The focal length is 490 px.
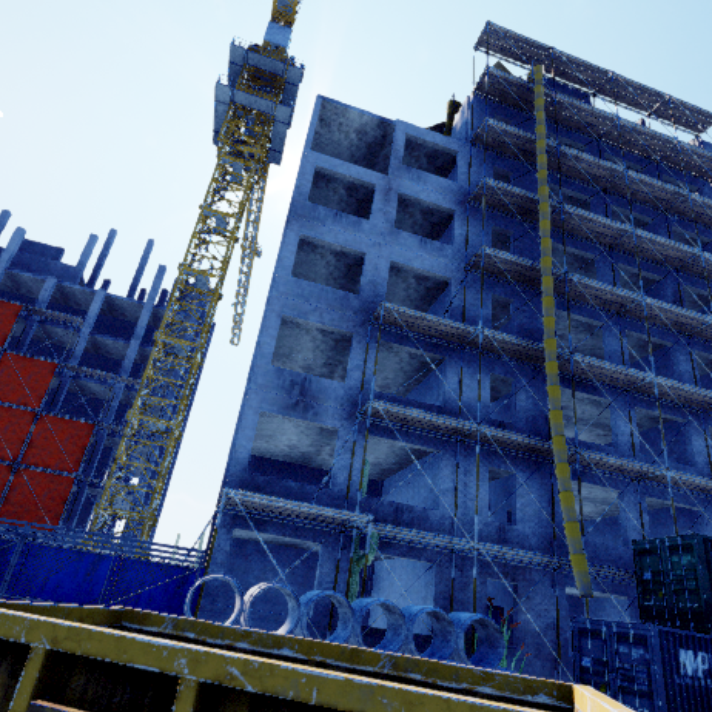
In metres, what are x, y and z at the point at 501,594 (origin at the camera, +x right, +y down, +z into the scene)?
(5.97, 9.80, 19.95)

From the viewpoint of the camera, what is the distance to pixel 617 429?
69.8 ft

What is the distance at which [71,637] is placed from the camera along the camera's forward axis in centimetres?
216

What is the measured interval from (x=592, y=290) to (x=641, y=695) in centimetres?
1611

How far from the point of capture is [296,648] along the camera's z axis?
3.51m

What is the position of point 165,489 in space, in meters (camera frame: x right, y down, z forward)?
(-20.42, 14.32, 51.83)

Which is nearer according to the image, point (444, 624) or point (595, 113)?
point (444, 624)

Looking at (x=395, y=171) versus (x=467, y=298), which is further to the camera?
(x=395, y=171)

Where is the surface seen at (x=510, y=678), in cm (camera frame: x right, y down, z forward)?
(101, 210, 314)

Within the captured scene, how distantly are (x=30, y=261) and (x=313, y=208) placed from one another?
37700 mm

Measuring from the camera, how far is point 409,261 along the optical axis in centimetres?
2187

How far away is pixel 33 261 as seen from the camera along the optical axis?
151 ft

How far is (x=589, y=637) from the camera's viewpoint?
1320cm

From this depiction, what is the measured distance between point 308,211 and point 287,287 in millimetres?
4012

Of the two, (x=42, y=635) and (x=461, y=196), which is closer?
(x=42, y=635)

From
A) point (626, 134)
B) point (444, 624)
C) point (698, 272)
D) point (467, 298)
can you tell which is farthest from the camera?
point (626, 134)

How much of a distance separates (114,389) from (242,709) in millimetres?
41875

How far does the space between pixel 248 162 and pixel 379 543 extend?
29.5 meters

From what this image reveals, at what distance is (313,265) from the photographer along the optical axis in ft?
76.8

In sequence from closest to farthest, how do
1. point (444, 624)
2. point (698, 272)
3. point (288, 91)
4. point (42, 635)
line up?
point (42, 635), point (444, 624), point (698, 272), point (288, 91)

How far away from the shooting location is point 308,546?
2151 cm

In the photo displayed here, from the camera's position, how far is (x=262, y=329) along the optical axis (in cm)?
1862

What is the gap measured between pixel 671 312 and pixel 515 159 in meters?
10.9
